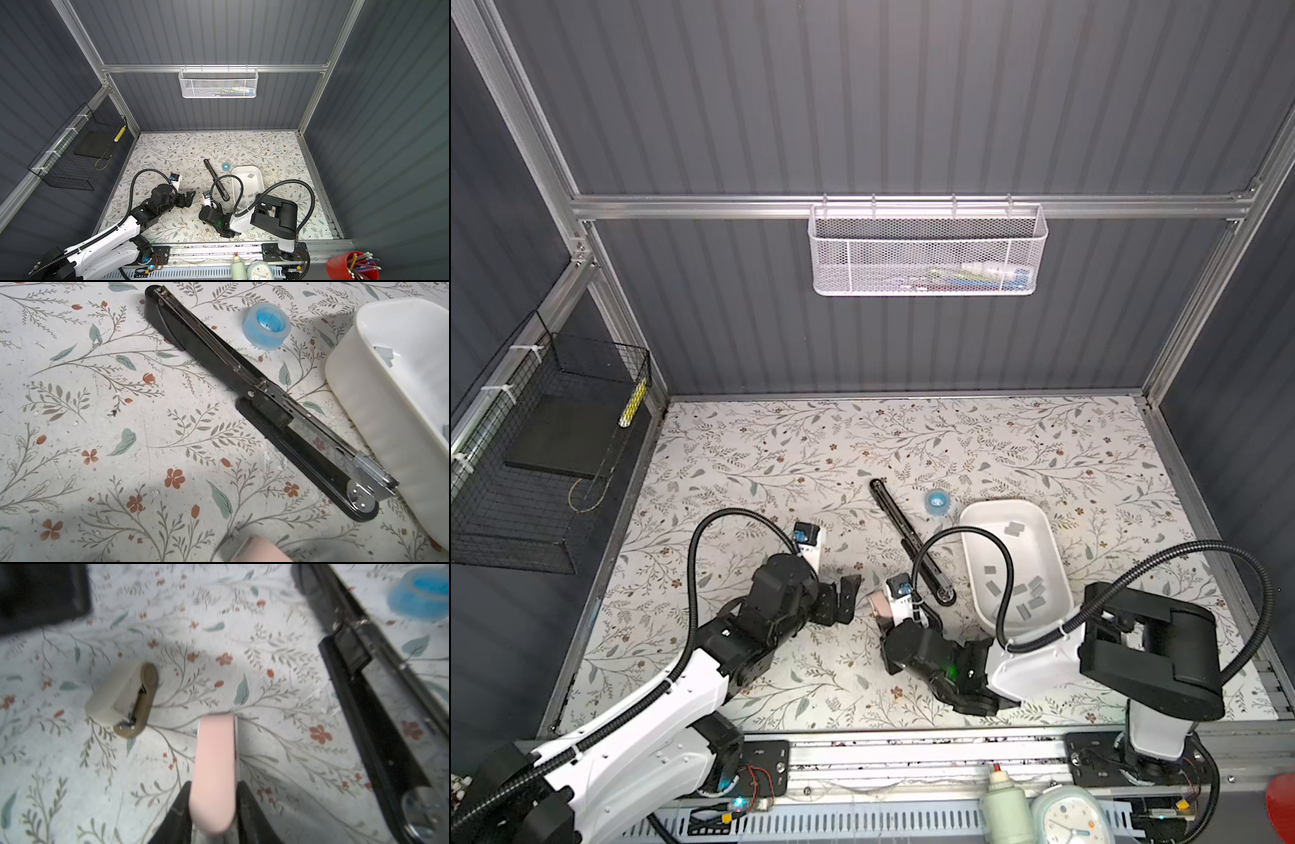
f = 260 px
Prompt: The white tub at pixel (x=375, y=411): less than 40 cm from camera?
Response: yes

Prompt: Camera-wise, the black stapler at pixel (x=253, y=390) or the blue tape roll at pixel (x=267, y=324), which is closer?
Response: the black stapler

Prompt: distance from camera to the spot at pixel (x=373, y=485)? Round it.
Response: 23 cm

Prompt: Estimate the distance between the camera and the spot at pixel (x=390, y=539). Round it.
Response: 26 cm

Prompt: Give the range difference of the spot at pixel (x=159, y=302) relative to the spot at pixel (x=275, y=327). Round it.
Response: -7 cm

